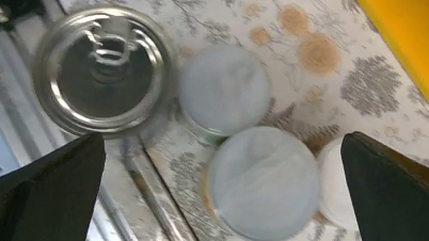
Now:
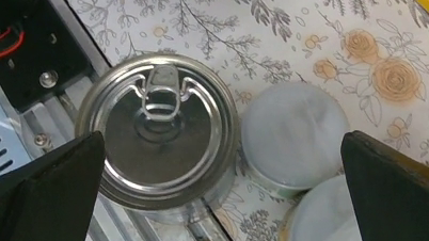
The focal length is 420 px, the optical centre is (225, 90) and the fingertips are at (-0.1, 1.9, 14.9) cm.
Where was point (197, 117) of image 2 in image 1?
[142, 65]
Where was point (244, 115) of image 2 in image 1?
[184, 68]
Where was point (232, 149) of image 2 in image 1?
[169, 97]
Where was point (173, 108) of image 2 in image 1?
[121, 55]
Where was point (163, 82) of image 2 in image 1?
[115, 31]
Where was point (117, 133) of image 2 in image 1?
[70, 72]
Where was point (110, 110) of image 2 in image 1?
[64, 51]
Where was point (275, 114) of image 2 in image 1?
[211, 71]
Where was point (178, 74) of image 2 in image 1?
[129, 25]
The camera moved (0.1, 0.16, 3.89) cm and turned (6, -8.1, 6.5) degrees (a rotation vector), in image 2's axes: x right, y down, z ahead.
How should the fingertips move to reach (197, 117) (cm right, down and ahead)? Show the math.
Same point in image 1: (142, 65)
Lens distortion: small
Corrected for the turn = (142, 65) rotated by (-6, 8.1, -6.5) degrees = (203, 115)
Shift in x = 203 - 197 = 6 px, too small to triangulate
Depth ≈ 22.2 cm
Right of the camera = (x - centre x) * depth / focal length = (197 - 225) * 22.2 / 420 = -1.5 cm
Down from the camera = (y - centre y) * depth / focal length = (117 - 90) * 22.2 / 420 = 1.4 cm
From the fingertips = (right, down, depth) - fingertips = (-1.5, 1.4, 22.2) - (-0.1, 1.9, 14.9) = (-1.4, -0.5, 7.3) cm
Would closing now pinch that exact spot? no
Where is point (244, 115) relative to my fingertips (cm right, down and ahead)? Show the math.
Same point in image 1: (184, 68)
Lens distortion: small
Corrected for the turn = (184, 68) rotated by (-6, 8.1, -6.5) degrees = (244, 113)
Shift in y = 113 - 115 = -2 px, too small to triangulate
Depth ≈ 26.3 cm
Right of the camera = (x - centre x) * depth / focal length = (244 - 225) * 26.3 / 420 = 1.2 cm
Down from the camera = (y - centre y) * depth / focal length = (115 - 90) * 26.3 / 420 = 1.6 cm
From the fingertips = (right, down, depth) - fingertips = (1.2, 1.6, 26.3) - (-0.1, 1.9, 14.9) = (1.3, -0.3, 11.4) cm
Would closing now pinch that exact spot? no
